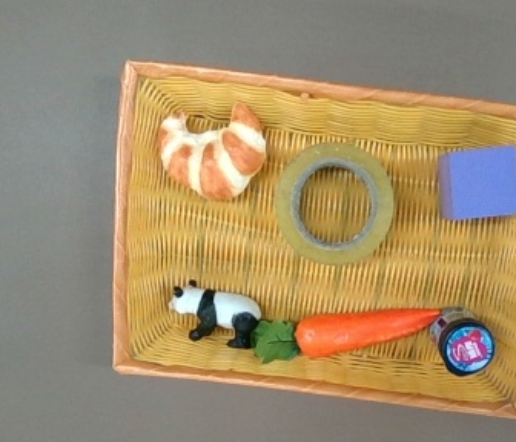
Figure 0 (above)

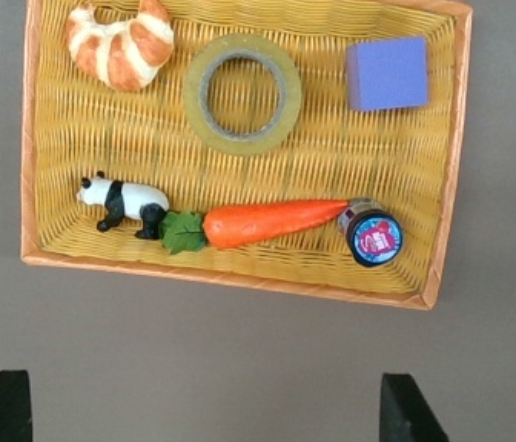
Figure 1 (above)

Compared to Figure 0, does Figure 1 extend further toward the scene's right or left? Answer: right
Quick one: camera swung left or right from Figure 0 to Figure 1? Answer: right
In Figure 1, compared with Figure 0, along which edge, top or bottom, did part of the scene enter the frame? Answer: bottom
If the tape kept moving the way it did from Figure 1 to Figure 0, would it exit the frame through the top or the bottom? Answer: the bottom
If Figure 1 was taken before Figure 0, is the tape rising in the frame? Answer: no
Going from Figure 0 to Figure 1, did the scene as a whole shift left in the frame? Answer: yes
